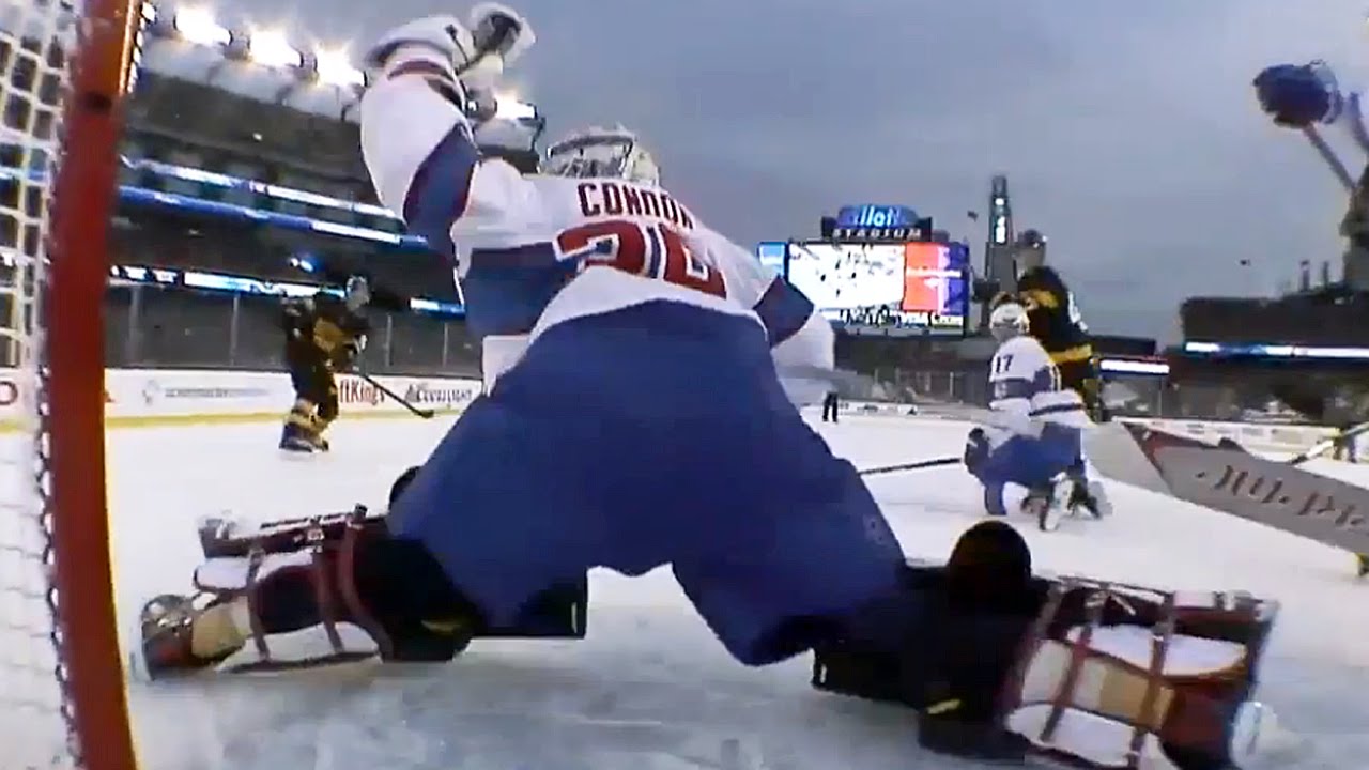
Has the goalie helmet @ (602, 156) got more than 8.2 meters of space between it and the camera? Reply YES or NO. NO
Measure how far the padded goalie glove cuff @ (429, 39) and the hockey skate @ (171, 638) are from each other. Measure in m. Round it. That's roughly 1.49 meters.
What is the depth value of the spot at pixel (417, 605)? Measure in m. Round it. 4.64 meters or so.
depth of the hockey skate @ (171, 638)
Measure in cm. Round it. 459 centimeters from the camera.
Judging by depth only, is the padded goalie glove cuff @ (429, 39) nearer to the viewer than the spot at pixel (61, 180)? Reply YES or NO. NO
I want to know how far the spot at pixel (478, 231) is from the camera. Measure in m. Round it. Roughly 4.46 meters from the viewpoint.
